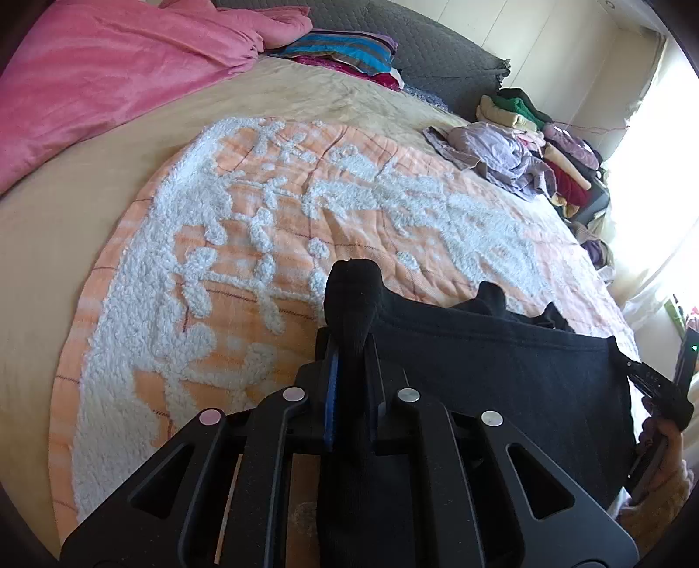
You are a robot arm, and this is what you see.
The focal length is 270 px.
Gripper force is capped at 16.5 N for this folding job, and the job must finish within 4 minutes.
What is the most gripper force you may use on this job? You may use at most 16.5 N of gripper force.
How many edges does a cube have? 12 edges
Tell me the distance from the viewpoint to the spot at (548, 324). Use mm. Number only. 224
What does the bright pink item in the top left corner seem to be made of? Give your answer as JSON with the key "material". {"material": "fabric"}
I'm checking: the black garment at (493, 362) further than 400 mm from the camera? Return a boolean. False
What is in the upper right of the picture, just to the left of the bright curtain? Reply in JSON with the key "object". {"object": "pile of clothes"}
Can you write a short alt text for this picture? Robot grippers handle a piece of black clothing on a bed, with a heap of clothes in the background.
